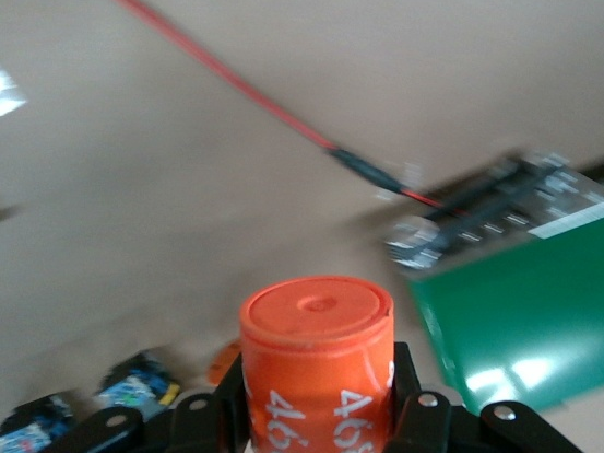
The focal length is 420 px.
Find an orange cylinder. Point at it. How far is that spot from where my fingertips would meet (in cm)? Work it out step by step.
Where the fingertips would meet: at (326, 364), depth ≈ 16.4 cm
Orange cylinder: at (317, 335), depth ≈ 10.5 cm
Forward = object depth - fingertip depth = 10.5 - 16.4 = -5.9 cm
Right of the fingertips ≈ 0.1 cm
Down from the fingertips ≈ -3.0 cm
Total distance = sqrt(forward^2 + right^2 + down^2) = sqrt((-5.9)^2 + 0.1^2 + (-3.0)^2) = 6.6 cm
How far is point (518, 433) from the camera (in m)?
0.098
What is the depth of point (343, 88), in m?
0.266
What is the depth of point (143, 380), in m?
0.312
